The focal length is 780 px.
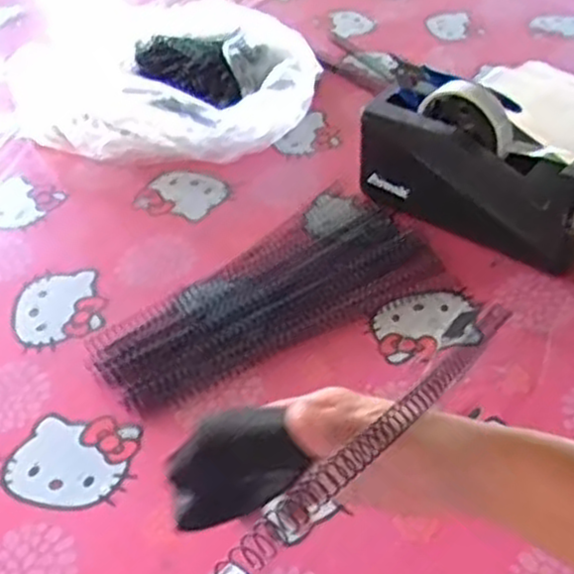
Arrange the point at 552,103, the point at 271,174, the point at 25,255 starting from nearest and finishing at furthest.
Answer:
the point at 25,255 < the point at 271,174 < the point at 552,103

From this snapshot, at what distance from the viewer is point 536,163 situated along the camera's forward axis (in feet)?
1.979

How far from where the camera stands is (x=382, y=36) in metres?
0.988

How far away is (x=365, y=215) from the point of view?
0.683m

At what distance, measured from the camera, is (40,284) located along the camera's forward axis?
65.1 centimetres

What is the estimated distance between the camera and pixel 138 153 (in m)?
0.767

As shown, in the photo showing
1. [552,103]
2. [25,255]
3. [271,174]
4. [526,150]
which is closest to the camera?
[526,150]

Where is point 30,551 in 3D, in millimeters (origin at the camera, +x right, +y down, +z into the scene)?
(-154, 159, 470)

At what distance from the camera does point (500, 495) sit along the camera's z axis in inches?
14.04

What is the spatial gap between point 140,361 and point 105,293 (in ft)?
0.292

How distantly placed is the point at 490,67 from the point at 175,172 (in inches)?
15.73

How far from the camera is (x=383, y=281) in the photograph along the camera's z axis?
63.2 centimetres

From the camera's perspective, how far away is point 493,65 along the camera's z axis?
0.911 metres

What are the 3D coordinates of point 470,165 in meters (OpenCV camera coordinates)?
(0.149, -0.099, 0.626)

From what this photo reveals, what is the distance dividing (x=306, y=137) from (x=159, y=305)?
28.3 centimetres

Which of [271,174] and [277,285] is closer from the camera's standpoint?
[277,285]

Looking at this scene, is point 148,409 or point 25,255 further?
point 25,255

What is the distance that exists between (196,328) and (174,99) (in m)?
0.258

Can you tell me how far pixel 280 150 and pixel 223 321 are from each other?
26.3cm

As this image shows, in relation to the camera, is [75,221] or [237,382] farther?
[75,221]

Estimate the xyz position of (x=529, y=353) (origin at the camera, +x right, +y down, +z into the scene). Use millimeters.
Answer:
(181, 49, 570)

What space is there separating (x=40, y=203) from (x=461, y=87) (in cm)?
39.5

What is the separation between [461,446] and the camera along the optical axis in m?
0.345
